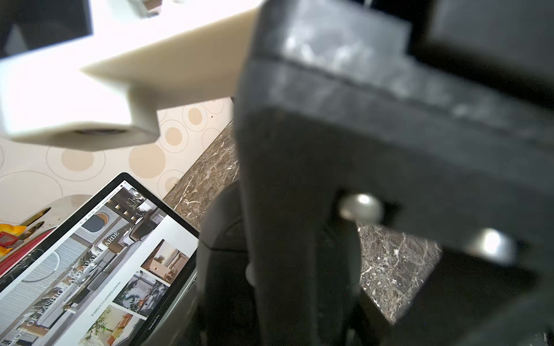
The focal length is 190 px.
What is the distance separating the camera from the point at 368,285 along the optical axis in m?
0.274

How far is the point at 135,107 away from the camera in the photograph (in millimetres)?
62

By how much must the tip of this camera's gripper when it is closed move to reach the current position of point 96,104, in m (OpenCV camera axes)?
(-0.051, -0.069, -0.041)

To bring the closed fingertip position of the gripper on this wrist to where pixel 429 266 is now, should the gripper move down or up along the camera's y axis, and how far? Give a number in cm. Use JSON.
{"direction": "down", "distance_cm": 6.9}

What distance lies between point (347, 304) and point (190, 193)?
57.7 cm

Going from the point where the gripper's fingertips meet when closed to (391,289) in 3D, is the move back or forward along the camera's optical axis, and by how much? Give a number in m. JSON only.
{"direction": "forward", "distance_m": 0.166}

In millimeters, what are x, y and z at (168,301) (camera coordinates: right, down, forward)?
(-193, 219, 351)

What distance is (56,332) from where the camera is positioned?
0.257 metres

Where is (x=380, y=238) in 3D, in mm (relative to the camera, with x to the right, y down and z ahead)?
(169, 97, 309)

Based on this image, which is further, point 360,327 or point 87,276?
point 87,276

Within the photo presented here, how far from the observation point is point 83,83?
5.3 centimetres

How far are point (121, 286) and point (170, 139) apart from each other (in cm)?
44.9

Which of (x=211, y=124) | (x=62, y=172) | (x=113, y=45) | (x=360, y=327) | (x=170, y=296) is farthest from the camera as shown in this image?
(x=211, y=124)

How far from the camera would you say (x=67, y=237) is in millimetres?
270

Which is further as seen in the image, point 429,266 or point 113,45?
point 429,266

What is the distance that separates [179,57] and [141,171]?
64.6 cm

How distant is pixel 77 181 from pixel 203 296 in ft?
2.015

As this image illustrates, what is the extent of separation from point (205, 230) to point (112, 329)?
1.258 ft

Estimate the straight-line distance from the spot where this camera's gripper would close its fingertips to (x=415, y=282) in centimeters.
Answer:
26.2

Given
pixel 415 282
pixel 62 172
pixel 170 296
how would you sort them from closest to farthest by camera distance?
1. pixel 415 282
2. pixel 170 296
3. pixel 62 172

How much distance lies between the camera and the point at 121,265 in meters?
0.308

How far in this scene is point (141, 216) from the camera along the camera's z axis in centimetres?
32.9

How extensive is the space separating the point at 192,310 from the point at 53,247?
0.331 m

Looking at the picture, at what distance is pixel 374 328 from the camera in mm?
64

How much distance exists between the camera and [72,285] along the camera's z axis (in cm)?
27.0

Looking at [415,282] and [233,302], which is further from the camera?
[415,282]

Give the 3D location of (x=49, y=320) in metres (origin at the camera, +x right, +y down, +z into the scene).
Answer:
(-0.296, 0.182, 0.253)
